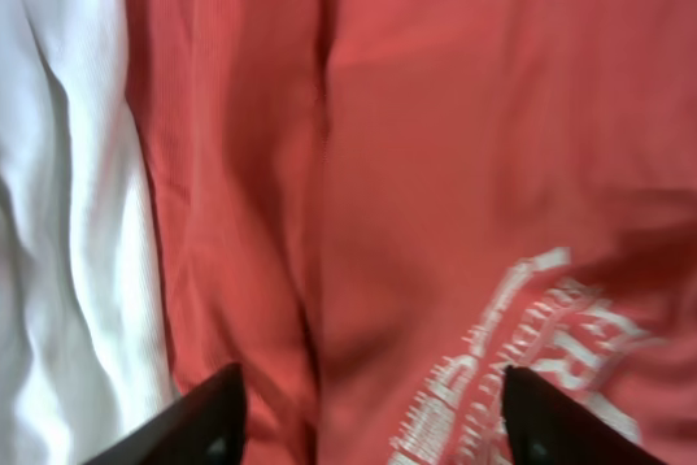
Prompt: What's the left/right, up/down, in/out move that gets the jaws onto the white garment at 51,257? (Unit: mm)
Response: Shift 98 mm to the left, 12 mm up and 36 mm forward.

